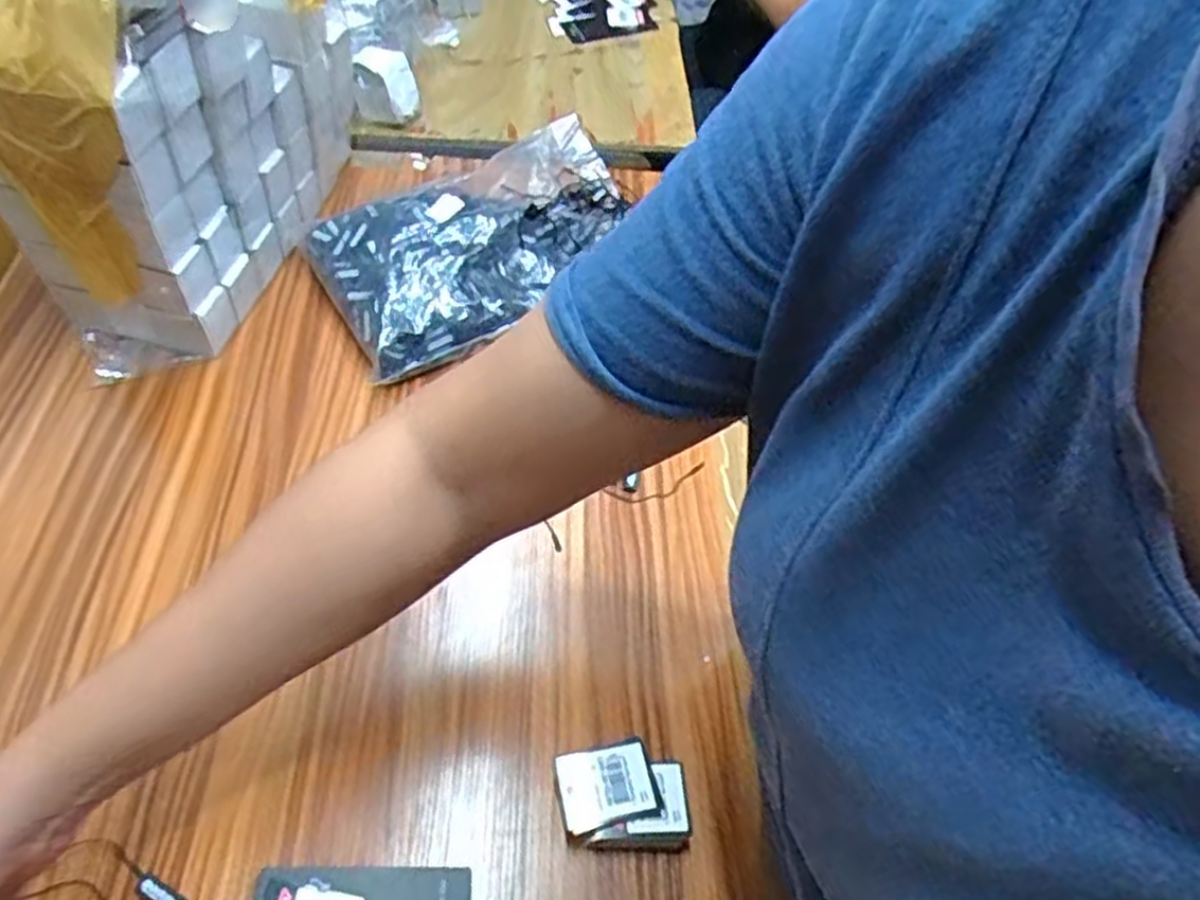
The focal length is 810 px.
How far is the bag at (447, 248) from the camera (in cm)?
69.2
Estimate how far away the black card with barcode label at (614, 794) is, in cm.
43.7
